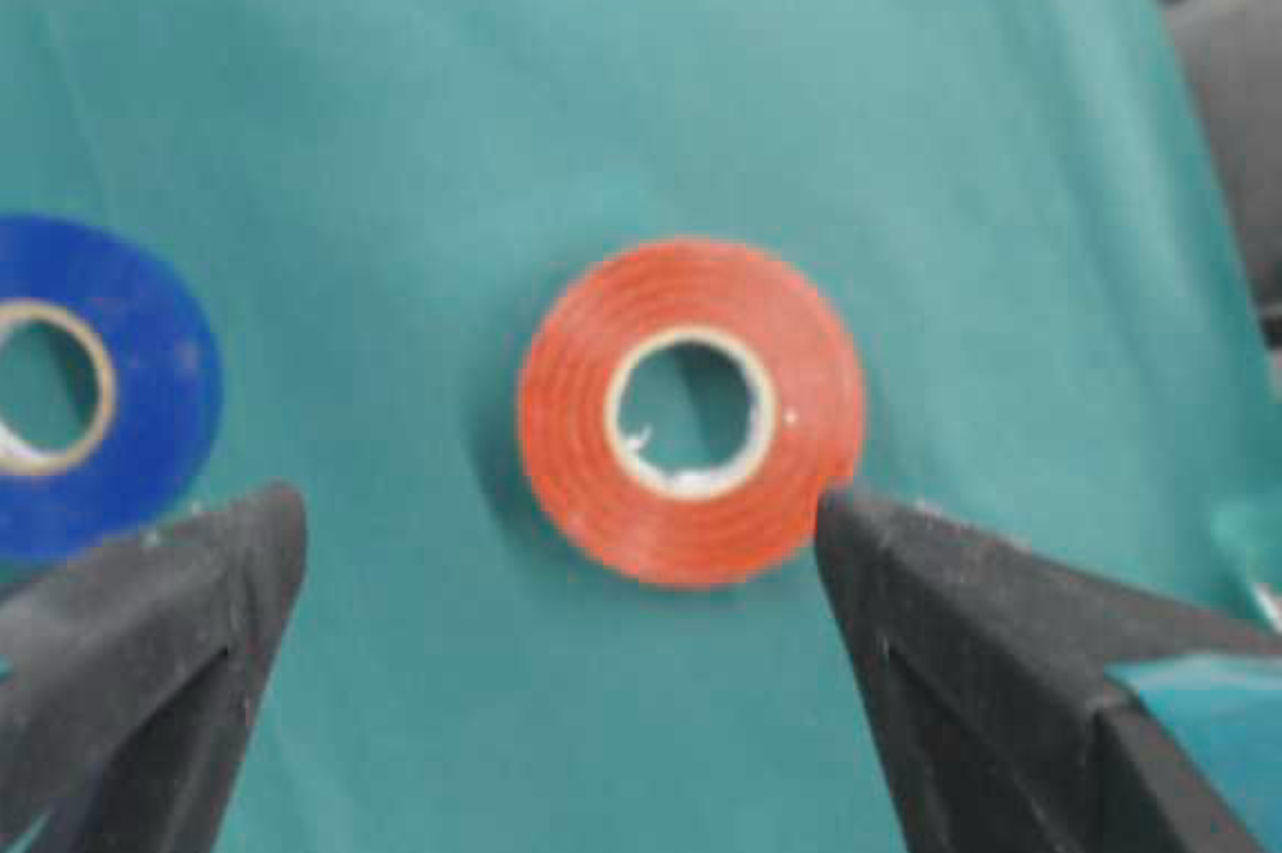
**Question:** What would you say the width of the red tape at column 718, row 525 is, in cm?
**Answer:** 7.5 centimeters

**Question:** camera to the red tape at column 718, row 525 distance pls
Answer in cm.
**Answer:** 31.2 centimeters

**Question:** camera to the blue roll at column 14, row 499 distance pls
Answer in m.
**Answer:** 0.313 meters

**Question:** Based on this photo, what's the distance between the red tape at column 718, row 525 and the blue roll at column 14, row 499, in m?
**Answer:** 0.155 meters

